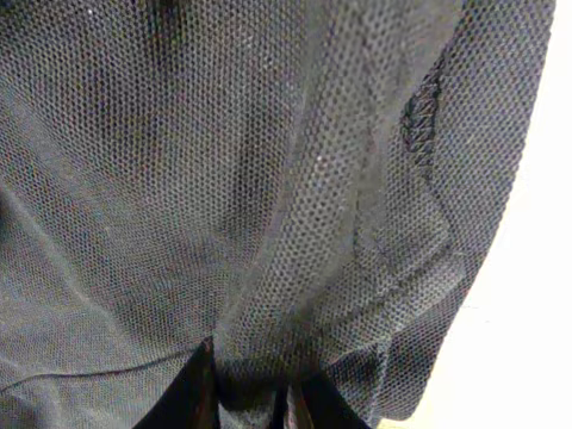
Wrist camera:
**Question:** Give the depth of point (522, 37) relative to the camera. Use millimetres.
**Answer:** 65

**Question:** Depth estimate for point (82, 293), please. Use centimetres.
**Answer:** 9.5

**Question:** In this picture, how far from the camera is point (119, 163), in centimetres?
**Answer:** 7.5

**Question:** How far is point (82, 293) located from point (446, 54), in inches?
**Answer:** 3.8

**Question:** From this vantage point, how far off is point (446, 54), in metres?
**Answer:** 0.066

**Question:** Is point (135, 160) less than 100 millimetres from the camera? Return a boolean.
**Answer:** True

